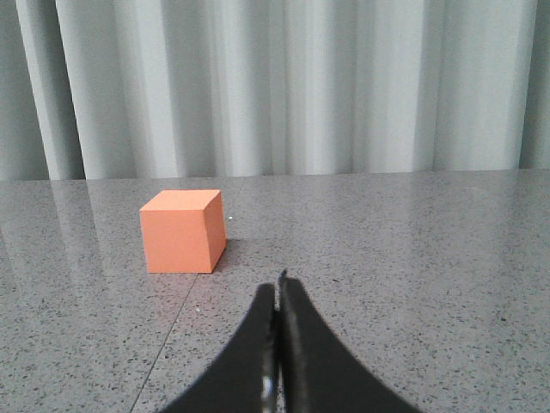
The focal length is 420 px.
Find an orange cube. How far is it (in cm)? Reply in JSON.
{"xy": [180, 231], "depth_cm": 38.0}
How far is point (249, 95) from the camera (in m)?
0.67
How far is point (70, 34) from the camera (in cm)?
65.8
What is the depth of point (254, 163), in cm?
70.7
